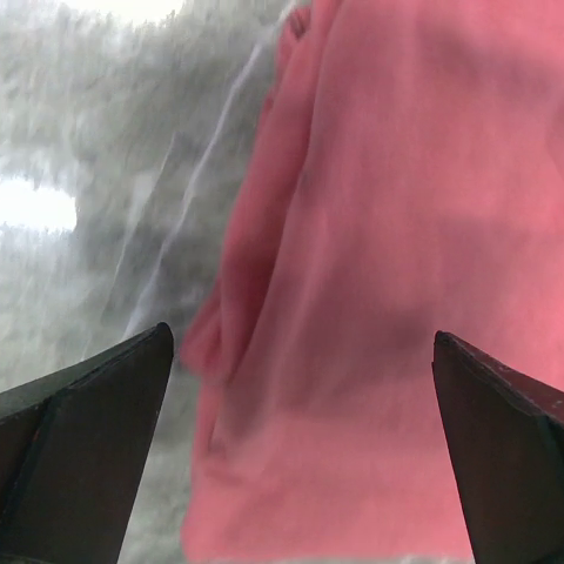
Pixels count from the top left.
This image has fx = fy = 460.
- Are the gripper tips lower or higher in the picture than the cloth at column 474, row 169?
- Lower.
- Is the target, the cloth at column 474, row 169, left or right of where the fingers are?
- Right.
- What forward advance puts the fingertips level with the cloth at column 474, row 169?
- 42 mm.
